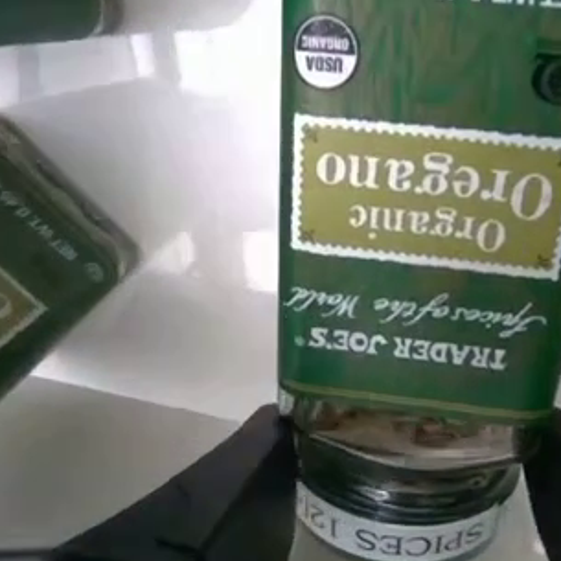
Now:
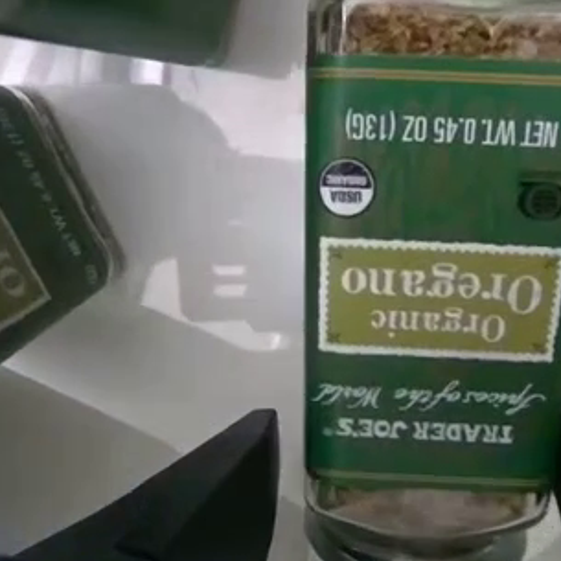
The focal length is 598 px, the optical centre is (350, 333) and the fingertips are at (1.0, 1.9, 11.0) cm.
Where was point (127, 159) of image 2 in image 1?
[114, 151]
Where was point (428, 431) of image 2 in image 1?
[410, 349]
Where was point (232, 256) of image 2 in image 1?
[247, 218]
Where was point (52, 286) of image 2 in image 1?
[46, 296]
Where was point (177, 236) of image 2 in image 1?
[182, 209]
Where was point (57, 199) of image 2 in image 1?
[38, 210]
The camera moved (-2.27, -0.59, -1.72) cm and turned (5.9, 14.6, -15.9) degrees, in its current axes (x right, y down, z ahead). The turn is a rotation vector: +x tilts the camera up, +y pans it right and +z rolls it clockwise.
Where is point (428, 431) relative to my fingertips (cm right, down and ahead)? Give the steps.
In image 1: (410, 349)
Lens distortion: small
With the camera's turn undone = (410, 349) rotated by (-5.9, -14.6, 15.9) degrees = (243, 406)
Shift in x = 243 - 428 = -185 px
Pixels from centre = 243 - 350 = -107 px
Depth = (focal length * move right - pixels from centre * move ahead) / shift = (598 * (-2.27) - (-107) * (-1.72)) / (-185) = (-1357.46 - 184.04) / (-185) = -1541.5 / (-185) = 8.3 cm
Right of the camera = (x - centre x) * depth / focal length = (428 - 350) * 8.3 / 598 = 1.1 cm
Down from the camera = (y - centre y) * depth / focal length = (431 - 333) * 8.3 / 598 = 1.4 cm
Offset = (right, down, depth) - fingertips = (1.1, 1.4, 8.3) - (1.0, 1.9, 11.0) = (0.1, -0.5, -2.7) cm
Between the fingers? maybe
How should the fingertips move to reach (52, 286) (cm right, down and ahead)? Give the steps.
In image 1: (46, 296)
Lens distortion: small
With the camera's turn undone = (46, 296) rotated by (-5.9, -14.6, 15.9) degrees = (-155, 236)
Shift in x = -155 - 52 = -207 px
Pixels from centre = -155 - 350 = -505 px
Depth = (focal length * move right - pixels from centre * move ahead) / shift = (598 * (-2.27) - (-505) * (-1.72)) / (-207) = (-1357.46 - 868.6) / (-207) = -2226.06 / (-207) = 10.8 cm
Right of the camera = (x - centre x) * depth / focal length = (52 - 350) * 10.8 / 598 = -5.4 cm
Down from the camera = (y - centre y) * depth / focal length = (286 - 333) * 10.8 / 598 = -0.8 cm
Offset = (right, down, depth) - fingertips = (-5.4, -0.8, 10.8) - (1.0, 1.9, 11.0) = (-6.4, -2.7, -0.2) cm
Between the fingers? no
